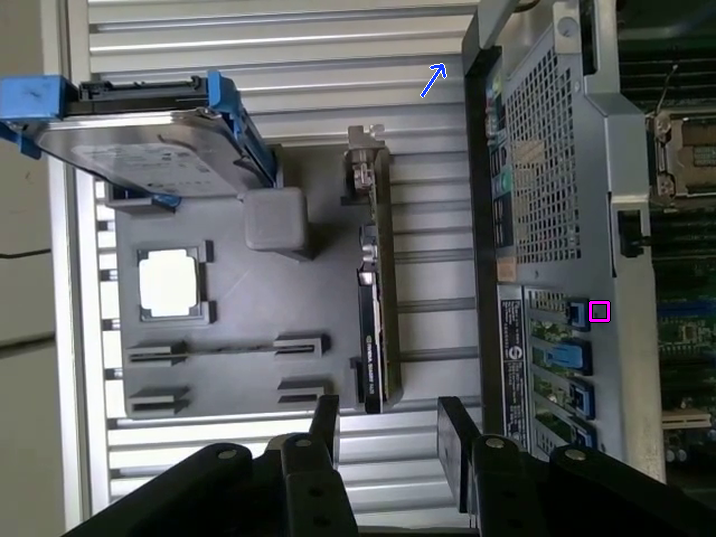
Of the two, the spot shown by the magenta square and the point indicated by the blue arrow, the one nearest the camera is the spot shown by the magenta square.
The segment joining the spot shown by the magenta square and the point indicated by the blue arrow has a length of 24.7 centimetres.
